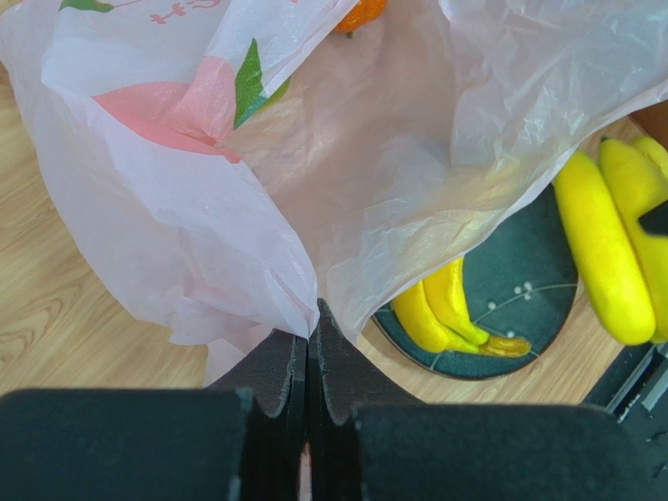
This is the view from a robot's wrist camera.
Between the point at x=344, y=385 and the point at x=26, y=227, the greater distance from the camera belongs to the point at x=26, y=227.
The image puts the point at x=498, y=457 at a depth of 1.3 inches.
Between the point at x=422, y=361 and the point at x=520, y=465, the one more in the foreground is the point at x=520, y=465.
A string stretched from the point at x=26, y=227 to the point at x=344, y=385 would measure 13.7 inches.
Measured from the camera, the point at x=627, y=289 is 12.8 inches away.
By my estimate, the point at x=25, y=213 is 13.1 inches from the camera.
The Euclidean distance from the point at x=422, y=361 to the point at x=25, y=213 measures 13.2 inches.
